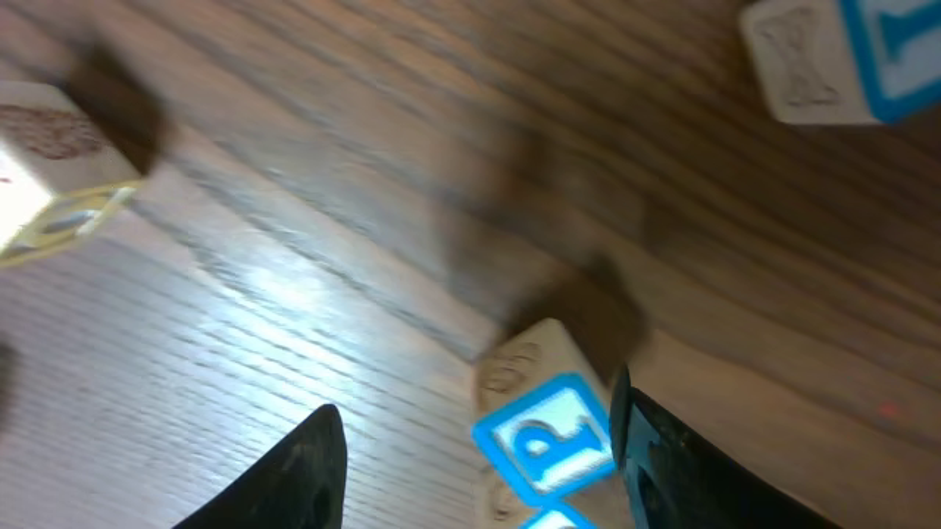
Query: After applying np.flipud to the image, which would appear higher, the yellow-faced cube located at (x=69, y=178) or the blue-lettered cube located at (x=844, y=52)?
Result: the yellow-faced cube
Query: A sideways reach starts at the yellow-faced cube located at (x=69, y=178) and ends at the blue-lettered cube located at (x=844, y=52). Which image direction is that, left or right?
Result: right
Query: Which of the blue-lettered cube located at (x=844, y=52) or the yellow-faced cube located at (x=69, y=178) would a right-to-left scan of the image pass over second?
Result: the yellow-faced cube
